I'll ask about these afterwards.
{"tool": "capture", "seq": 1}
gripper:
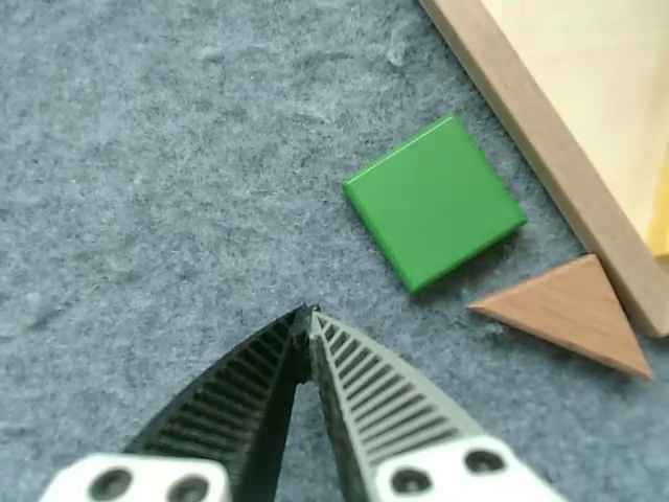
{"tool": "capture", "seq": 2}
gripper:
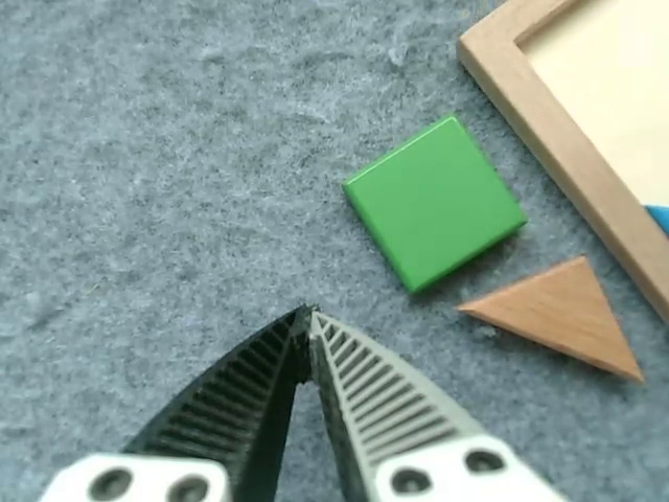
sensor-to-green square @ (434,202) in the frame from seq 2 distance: 12.2cm.
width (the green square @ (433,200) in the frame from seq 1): 3.5cm.
